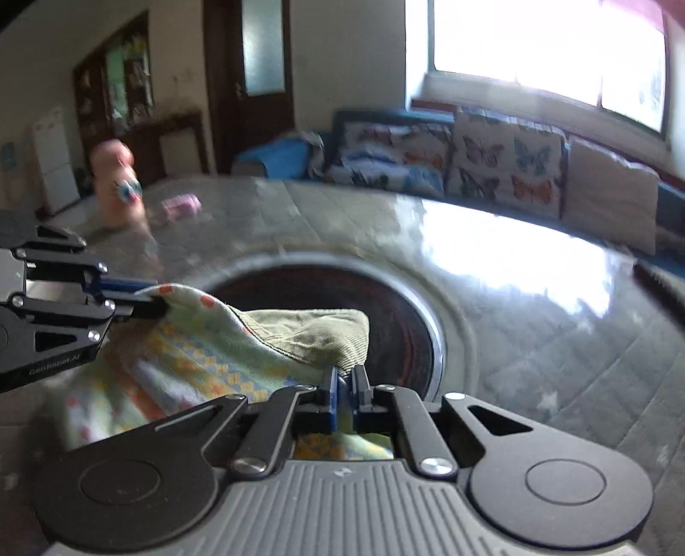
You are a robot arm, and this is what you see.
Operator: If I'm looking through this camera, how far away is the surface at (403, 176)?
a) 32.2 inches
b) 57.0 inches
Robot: b
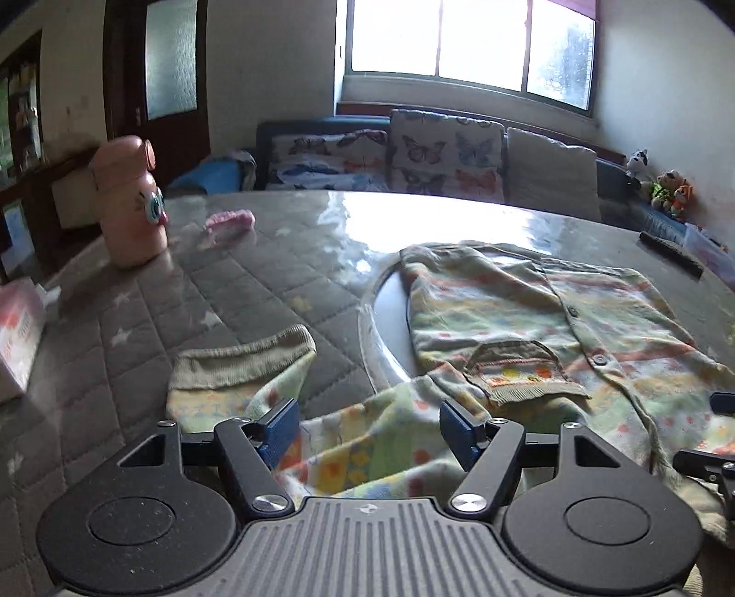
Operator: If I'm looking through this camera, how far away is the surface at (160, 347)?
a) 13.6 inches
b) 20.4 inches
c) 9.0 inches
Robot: c
